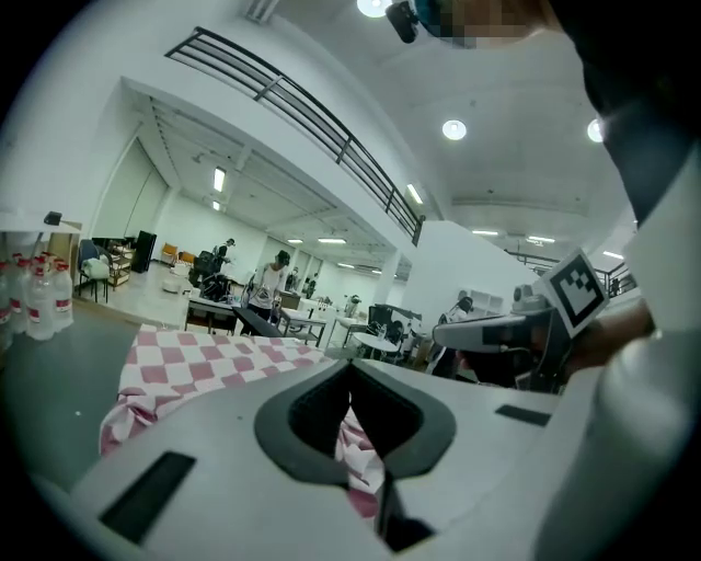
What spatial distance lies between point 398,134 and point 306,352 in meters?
4.49

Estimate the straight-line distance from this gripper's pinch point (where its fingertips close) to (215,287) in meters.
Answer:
2.08

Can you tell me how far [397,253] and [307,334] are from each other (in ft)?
8.64

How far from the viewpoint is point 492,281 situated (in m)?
2.86

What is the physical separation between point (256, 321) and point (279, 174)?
2438 mm

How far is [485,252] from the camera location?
10.189ft

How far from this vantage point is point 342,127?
2192mm

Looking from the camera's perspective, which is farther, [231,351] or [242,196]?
[242,196]

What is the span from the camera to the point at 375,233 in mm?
3265

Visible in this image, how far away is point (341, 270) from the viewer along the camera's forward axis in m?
6.45

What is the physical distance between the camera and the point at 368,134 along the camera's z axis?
273.1 centimetres

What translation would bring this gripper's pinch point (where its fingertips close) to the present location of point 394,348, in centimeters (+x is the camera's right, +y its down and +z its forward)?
(48.1, 67.9, 150.6)

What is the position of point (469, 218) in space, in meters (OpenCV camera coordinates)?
(5.258, -2.632, 5.986)

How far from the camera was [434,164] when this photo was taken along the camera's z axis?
4.03 m

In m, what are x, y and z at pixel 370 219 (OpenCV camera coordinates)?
(0.412, -1.083, 2.887)

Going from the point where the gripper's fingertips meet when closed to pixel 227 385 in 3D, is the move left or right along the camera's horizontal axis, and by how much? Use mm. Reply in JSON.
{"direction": "left", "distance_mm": 336}

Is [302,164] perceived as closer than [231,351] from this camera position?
No

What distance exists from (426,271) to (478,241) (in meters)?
1.46

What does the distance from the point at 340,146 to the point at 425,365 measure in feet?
14.67

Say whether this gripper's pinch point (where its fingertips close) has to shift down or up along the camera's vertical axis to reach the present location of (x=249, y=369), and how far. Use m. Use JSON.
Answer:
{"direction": "down", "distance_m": 0.243}

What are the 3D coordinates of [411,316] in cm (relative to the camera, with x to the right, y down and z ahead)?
(113.9, 66.9, 283.1)

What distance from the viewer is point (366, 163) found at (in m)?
2.69

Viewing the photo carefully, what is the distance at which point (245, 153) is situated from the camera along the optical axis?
186.0 cm

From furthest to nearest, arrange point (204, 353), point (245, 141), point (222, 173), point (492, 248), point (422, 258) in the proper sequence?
point (422, 258) → point (492, 248) → point (222, 173) → point (245, 141) → point (204, 353)

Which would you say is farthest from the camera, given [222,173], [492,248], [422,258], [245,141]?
[422,258]

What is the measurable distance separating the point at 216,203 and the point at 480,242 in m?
7.20

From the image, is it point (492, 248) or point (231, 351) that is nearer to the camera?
point (231, 351)
